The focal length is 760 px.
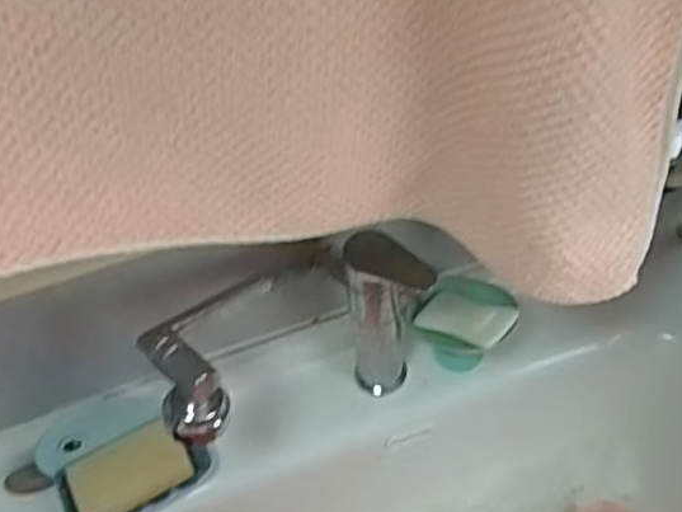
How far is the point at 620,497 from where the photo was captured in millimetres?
769

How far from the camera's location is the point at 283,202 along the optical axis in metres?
0.430

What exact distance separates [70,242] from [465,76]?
0.726ft

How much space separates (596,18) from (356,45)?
0.114 metres

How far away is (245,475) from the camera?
0.735 m

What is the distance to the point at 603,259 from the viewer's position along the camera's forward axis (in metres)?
0.429

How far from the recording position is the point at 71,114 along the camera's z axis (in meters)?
0.366

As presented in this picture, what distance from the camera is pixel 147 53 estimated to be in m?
0.352

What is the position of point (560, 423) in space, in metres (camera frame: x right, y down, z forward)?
(0.236, 0.180, 0.806)

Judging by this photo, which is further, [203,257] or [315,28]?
[203,257]

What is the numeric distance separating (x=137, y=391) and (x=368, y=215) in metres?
0.369

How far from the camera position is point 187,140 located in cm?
38.9

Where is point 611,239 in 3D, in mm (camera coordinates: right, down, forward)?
(154, -9, 426)

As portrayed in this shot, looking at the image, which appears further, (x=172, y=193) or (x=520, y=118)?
(x=172, y=193)

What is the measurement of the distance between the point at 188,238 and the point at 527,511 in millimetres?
515

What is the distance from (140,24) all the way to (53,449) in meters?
0.457

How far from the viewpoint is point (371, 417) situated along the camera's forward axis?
75.1 cm

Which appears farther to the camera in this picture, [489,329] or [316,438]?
[316,438]

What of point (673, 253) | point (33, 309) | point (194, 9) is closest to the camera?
point (194, 9)

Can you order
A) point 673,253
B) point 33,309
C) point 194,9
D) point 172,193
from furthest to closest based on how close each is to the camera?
point 673,253 > point 33,309 > point 172,193 > point 194,9

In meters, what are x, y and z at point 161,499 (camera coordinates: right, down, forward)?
(-0.156, 0.213, 0.679)

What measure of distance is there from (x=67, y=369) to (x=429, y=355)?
0.339 m

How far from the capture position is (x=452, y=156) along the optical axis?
43.3 cm
